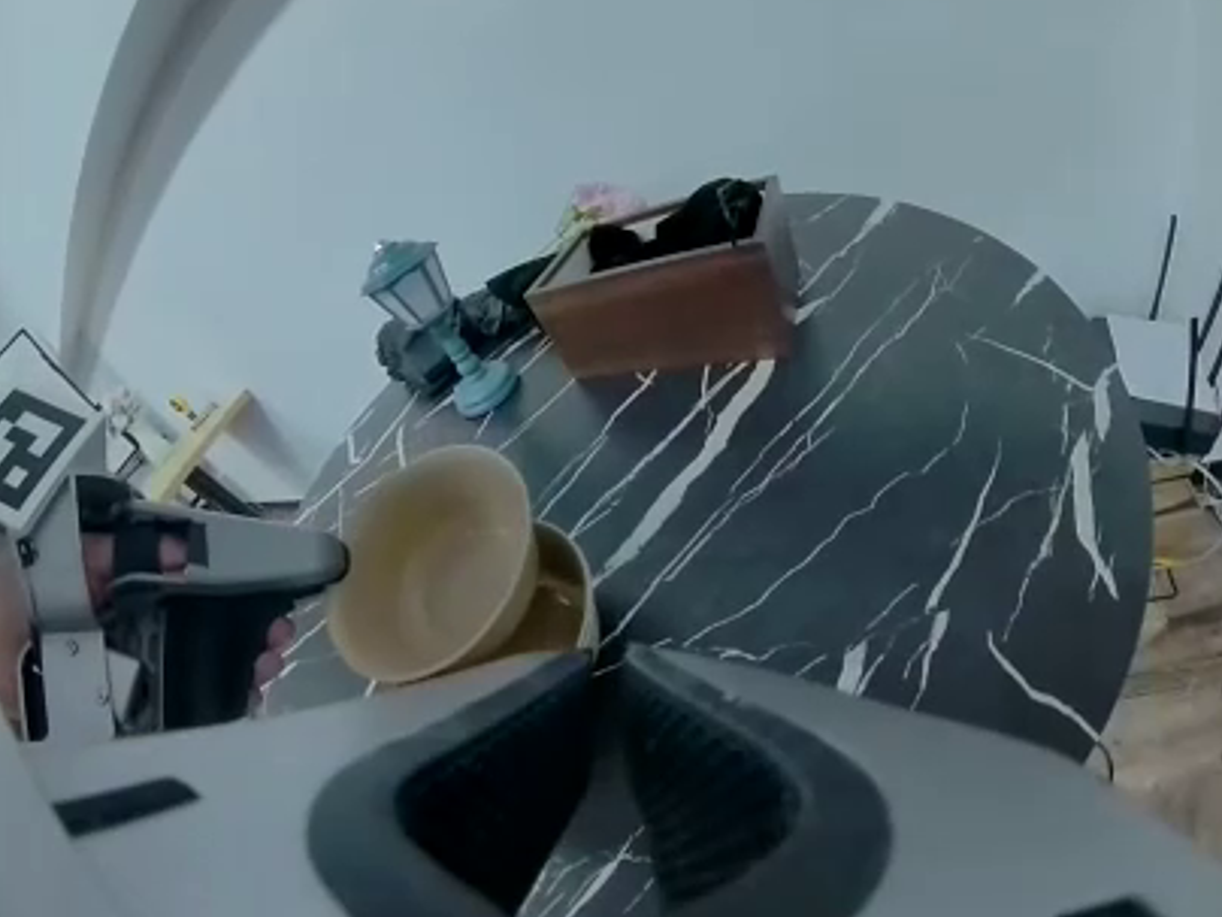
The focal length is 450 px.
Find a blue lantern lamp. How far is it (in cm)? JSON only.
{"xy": [406, 282], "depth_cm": 37.0}
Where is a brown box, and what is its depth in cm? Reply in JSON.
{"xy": [715, 304], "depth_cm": 31.2}
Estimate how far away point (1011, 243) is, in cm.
51.0
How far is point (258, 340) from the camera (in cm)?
112.9
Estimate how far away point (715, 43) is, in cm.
45.4
